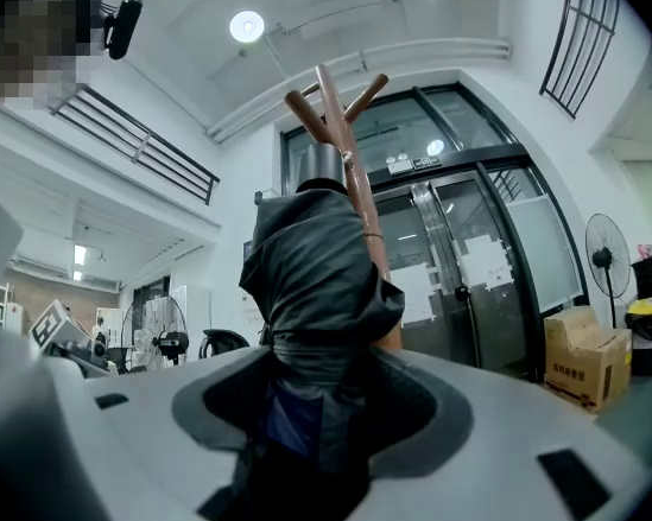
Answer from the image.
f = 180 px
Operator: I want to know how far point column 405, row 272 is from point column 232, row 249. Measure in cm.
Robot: Approx. 206.6 cm.
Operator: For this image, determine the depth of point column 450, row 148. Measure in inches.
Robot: Approx. 73.0 in.
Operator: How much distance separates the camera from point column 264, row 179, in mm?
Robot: Approx. 2263 mm.
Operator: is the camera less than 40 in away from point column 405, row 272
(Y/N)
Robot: N.
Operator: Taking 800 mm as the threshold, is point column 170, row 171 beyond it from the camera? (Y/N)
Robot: Y.
